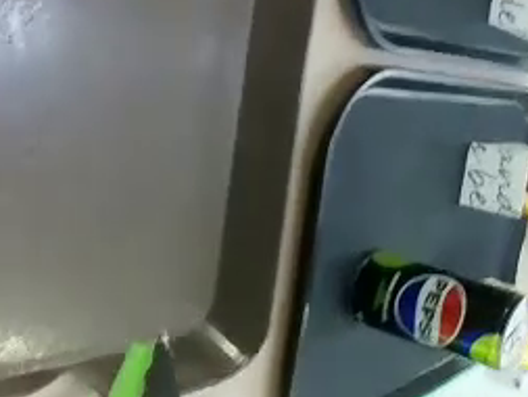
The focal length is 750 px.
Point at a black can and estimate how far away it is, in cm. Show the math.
Pixel: (481, 320)
Endpoints: (430, 345), (454, 274)
Size in the image = √((454 − 430)² + (345 − 274)²) = 75 px
True size ≈ 4.9 cm
Distance = focal length × true size ÷ size in the image = 750 × 4.9 ÷ 75 = 49.0 cm
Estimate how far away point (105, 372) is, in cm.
33.0
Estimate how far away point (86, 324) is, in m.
0.322
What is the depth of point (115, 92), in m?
0.311
